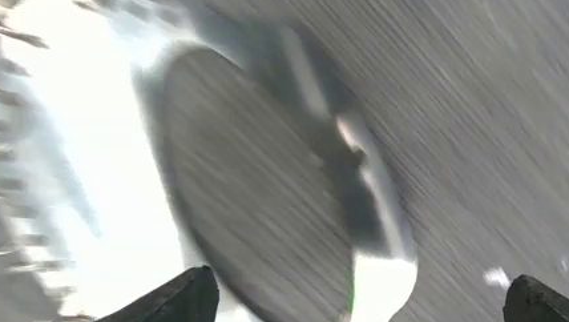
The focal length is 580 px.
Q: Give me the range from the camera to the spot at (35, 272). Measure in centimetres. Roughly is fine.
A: Approx. 20 centimeters.
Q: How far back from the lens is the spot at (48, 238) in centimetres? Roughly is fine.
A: Approx. 20 centimeters.
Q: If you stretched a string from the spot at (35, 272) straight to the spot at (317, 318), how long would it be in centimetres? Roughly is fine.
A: Approx. 10 centimeters.
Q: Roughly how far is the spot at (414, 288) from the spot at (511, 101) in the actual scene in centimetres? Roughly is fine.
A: Approx. 8 centimeters.
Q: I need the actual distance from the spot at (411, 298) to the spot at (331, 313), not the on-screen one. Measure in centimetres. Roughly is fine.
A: Approx. 3 centimeters.
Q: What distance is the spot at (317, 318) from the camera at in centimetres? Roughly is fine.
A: Approx. 21 centimeters.
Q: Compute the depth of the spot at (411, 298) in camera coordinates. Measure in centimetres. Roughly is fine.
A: Approx. 21 centimeters.
